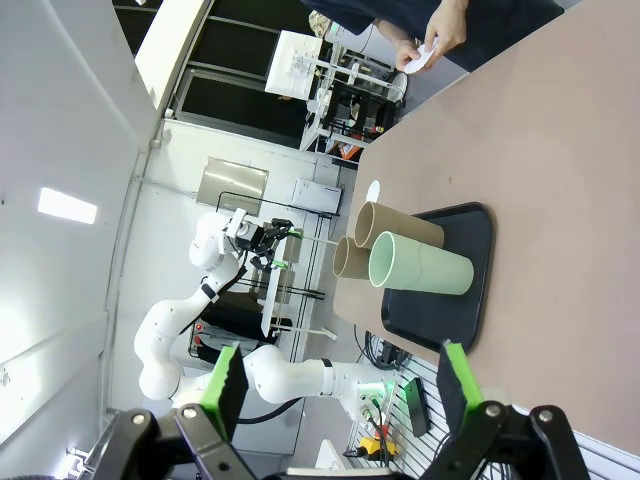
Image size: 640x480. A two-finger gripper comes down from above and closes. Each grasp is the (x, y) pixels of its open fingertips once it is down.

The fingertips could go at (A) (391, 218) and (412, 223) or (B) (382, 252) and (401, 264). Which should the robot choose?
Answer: B

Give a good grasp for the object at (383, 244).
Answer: [[397, 291], [407, 233]]

